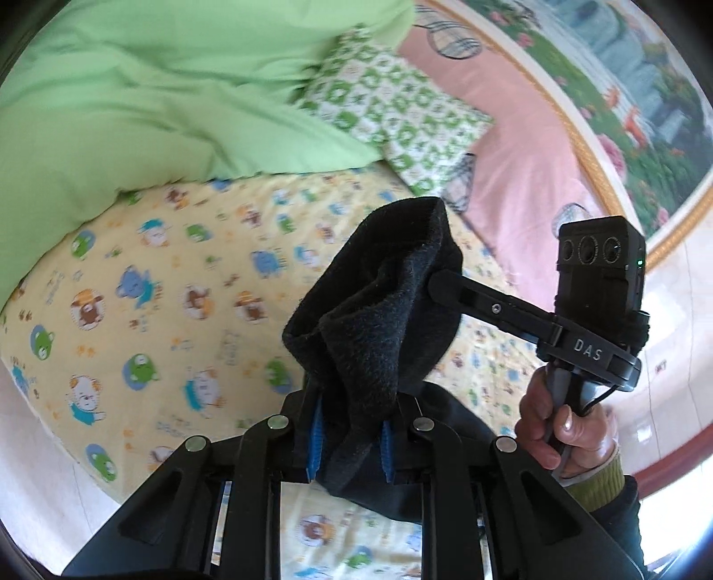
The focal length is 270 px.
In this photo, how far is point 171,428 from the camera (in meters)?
0.142

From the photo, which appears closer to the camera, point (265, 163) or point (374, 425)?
point (374, 425)

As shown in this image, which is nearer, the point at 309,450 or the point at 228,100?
the point at 309,450

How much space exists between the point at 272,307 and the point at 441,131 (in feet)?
1.505

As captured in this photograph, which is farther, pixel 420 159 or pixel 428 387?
pixel 420 159

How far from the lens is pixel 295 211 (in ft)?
1.072

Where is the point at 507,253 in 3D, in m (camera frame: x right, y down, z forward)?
(0.395, -0.117, 0.605)

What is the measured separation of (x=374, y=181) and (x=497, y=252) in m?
0.363

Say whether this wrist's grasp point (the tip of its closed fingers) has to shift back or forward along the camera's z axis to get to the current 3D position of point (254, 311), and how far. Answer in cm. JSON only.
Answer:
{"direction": "forward", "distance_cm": 9.9}

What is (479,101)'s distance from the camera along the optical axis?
1.392ft

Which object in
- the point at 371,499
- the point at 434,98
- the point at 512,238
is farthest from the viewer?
the point at 512,238

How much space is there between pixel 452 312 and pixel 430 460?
0.324 feet

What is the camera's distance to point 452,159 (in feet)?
1.597

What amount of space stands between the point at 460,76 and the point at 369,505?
0.711 metres

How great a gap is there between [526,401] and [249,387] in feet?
0.685

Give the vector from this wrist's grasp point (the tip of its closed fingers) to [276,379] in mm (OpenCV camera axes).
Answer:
(-59, 29, 79)

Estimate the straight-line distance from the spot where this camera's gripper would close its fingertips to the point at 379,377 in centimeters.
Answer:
4.5

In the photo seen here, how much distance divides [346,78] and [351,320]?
0.461m

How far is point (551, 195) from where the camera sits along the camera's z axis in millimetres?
484

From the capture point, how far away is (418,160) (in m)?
0.462

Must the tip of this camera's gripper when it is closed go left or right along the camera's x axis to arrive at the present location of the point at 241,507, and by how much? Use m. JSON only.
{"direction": "left", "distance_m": 0.024}

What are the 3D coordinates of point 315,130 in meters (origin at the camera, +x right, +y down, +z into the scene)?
(-0.051, -0.251, 0.351)

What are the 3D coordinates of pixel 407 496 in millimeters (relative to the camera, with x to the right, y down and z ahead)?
(48, 166, 186)

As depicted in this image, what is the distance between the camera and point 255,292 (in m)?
0.240

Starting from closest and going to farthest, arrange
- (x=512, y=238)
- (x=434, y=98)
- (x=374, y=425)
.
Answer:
(x=374, y=425)
(x=434, y=98)
(x=512, y=238)

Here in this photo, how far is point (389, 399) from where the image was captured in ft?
0.295

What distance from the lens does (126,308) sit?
15.4 cm
